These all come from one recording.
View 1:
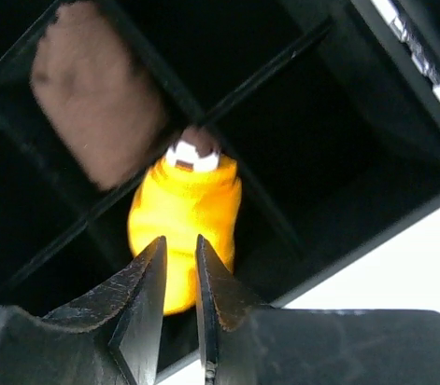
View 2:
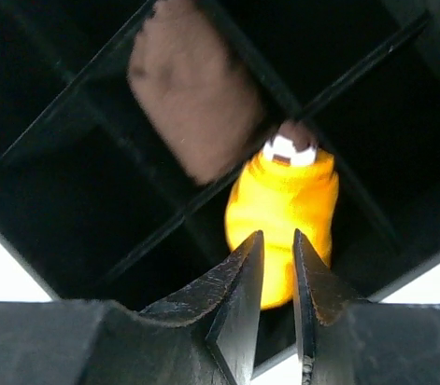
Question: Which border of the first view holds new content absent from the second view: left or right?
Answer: right

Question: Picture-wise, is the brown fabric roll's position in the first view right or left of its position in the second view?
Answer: left

